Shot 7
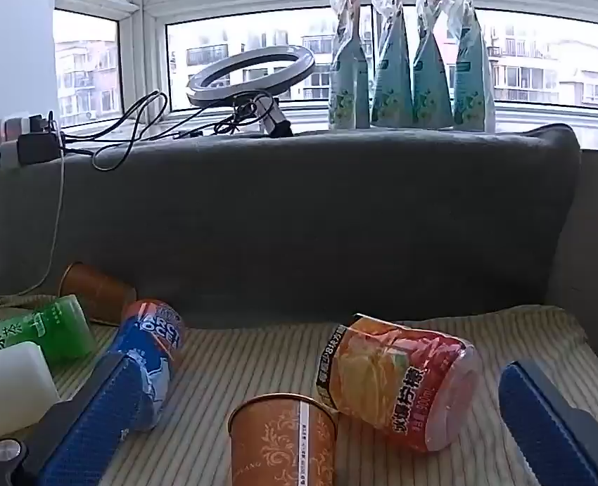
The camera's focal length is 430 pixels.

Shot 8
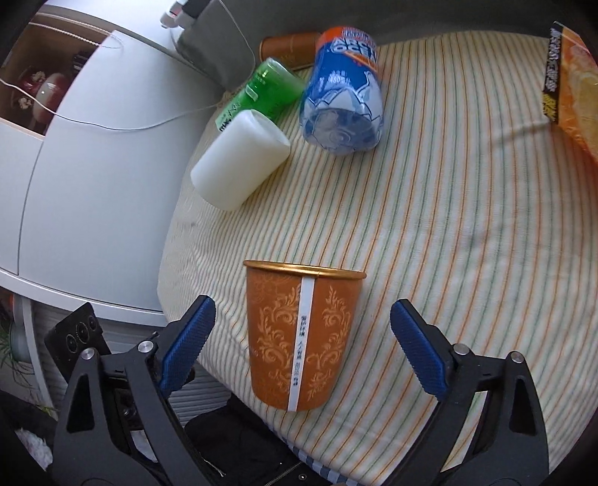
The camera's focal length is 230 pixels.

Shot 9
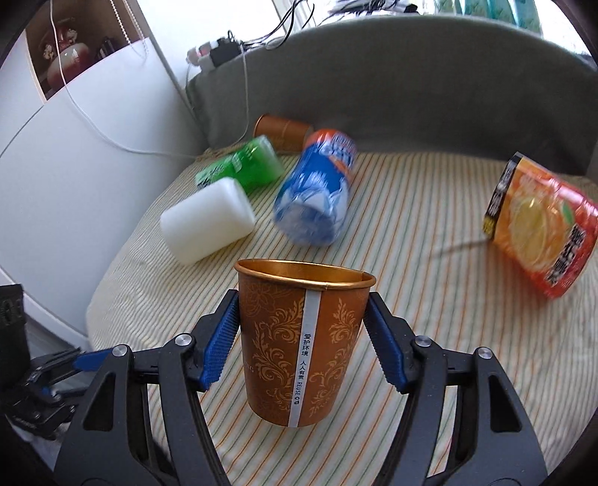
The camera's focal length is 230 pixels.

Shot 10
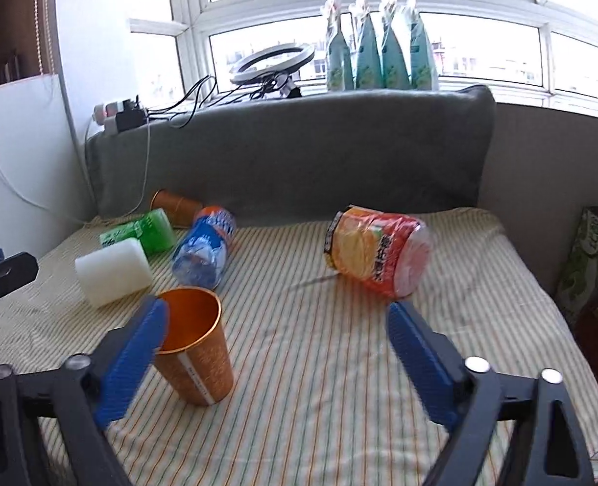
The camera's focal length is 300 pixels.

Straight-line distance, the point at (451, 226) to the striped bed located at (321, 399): 0.31 m.
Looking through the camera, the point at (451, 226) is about 0.40 m away.
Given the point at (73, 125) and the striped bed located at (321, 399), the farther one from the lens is the point at (73, 125).
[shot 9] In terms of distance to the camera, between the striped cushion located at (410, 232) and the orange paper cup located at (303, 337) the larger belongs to the striped cushion.
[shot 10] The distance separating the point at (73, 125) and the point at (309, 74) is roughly 0.87 m.
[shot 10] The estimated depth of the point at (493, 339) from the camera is 0.23 m.
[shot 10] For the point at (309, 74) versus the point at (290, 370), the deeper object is the point at (309, 74).
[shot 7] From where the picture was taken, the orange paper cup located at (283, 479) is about 0.20 m away.
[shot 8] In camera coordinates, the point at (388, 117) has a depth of 0.17 m.
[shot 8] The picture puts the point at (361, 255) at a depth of 0.15 m.
